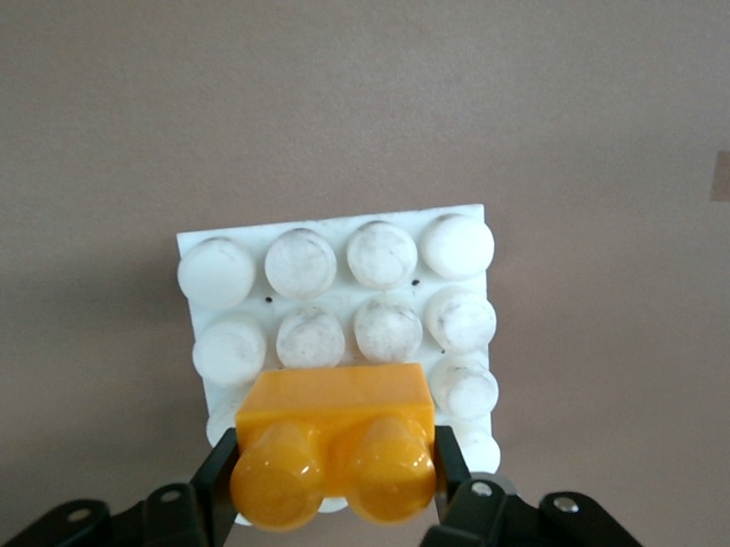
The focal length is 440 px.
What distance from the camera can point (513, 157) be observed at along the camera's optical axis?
19.4cm

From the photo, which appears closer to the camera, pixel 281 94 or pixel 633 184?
pixel 281 94

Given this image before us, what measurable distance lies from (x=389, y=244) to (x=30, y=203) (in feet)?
0.465

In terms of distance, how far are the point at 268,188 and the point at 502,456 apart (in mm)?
172

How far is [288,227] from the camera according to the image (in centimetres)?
18.2

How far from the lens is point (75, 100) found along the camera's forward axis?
0.548 feet

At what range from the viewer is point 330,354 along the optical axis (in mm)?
175

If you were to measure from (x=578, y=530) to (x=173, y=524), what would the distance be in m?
0.089

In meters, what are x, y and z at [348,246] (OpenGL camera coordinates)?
(-0.008, 0.013, -0.178)

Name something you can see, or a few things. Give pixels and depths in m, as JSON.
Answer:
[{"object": "block", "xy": [333, 441], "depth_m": 0.136}]

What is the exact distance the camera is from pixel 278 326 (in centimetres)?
18.5

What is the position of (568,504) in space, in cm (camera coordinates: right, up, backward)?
(4.7, -5.3, -10.3)

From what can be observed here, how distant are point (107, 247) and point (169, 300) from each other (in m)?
0.032

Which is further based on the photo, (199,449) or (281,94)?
(199,449)

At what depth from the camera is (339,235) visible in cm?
18.2

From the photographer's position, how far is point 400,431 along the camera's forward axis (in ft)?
0.423

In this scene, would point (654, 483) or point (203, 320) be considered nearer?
point (203, 320)

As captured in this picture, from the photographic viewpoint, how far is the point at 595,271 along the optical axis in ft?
0.687
